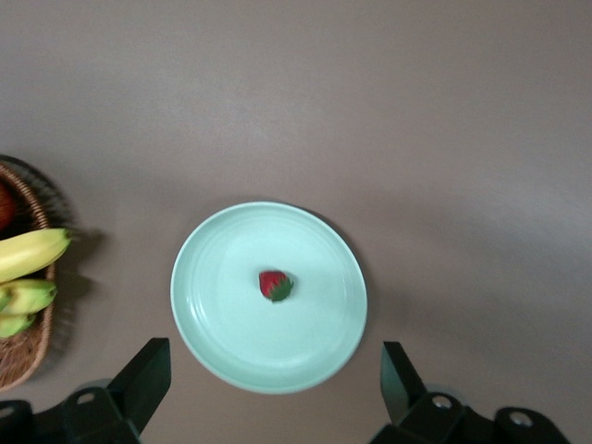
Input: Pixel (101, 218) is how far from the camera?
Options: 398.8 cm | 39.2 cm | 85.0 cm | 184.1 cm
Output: 39.2 cm
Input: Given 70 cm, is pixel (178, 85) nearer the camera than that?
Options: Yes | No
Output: Yes
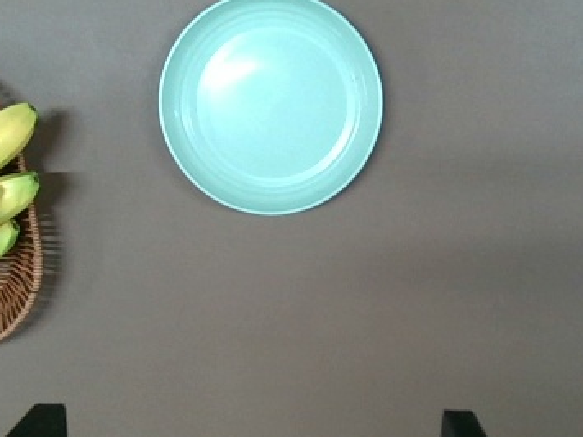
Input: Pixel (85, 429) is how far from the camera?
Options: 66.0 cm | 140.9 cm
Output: 66.0 cm
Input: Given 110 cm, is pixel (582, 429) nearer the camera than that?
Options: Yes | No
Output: Yes
